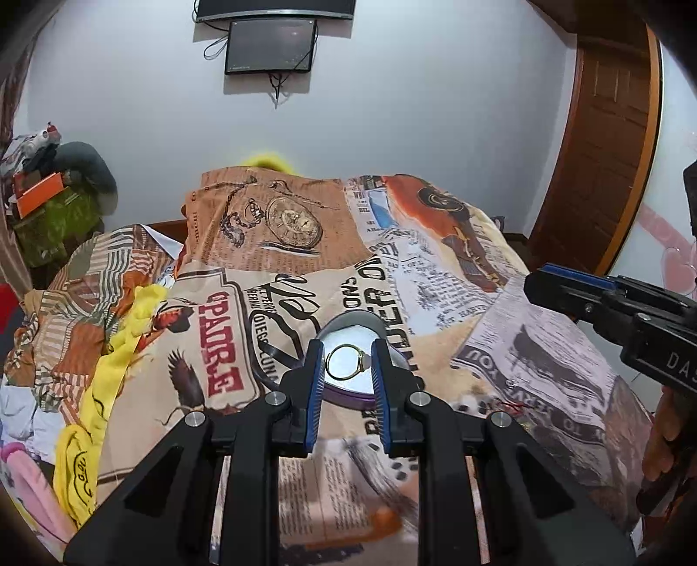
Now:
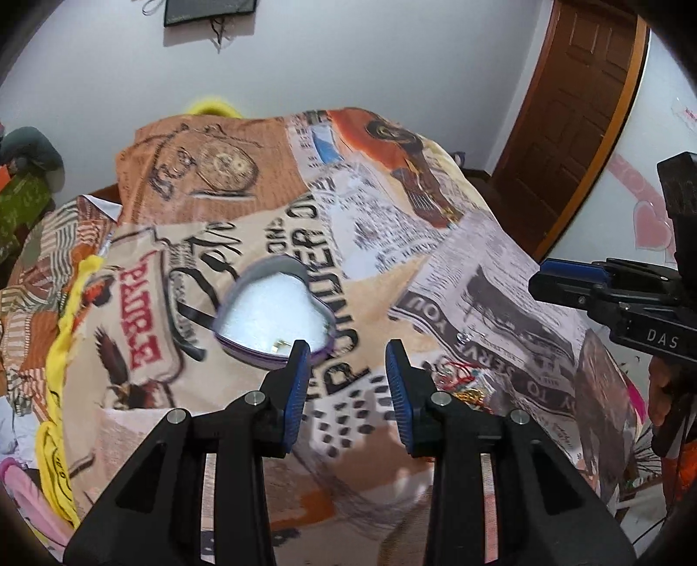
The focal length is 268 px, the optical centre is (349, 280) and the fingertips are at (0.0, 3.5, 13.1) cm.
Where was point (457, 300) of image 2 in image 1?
[505, 353]
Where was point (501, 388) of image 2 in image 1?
[542, 423]
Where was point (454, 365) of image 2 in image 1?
[504, 405]
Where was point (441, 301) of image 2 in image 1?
[493, 354]
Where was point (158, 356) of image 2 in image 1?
[240, 386]
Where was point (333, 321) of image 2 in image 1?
[407, 368]
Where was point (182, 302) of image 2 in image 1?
[265, 341]
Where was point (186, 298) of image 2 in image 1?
[268, 338]
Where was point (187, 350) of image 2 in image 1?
[267, 384]
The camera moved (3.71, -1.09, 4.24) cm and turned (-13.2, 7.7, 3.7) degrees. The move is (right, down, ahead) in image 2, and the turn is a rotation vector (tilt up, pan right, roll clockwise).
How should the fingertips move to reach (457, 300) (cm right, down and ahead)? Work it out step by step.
Match in image 1: (505, 353)
Lens distortion: too large to triangulate
Depth ~ 25.5 cm
Right of the camera ~ 10.9 cm
Down from the camera ~ 2.0 cm
From the fingertips = (right, down, depth) - fingertips = (10.9, 2.0, 25.5) - (0.0, 3.5, 13.1) = (10.9, -1.5, 12.4) cm
Would the fingertips close on that exact spot? no
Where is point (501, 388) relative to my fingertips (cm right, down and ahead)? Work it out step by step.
Match in image 1: (542, 423)
Lens distortion: too large to triangulate
Depth ~ 18.4 cm
Right of the camera ~ 12.7 cm
Down from the camera ~ 9.0 cm
From the fingertips = (right, down, depth) - fingertips = (12.7, 9.0, 18.4) - (0.0, 3.5, 13.1) = (12.7, 5.5, 5.3) cm
Would the fingertips close on that exact spot? no
